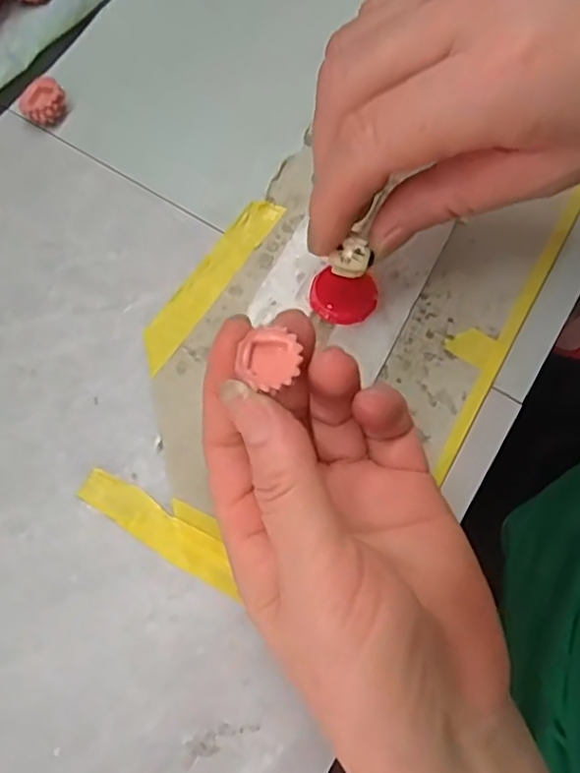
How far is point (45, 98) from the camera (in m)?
0.271
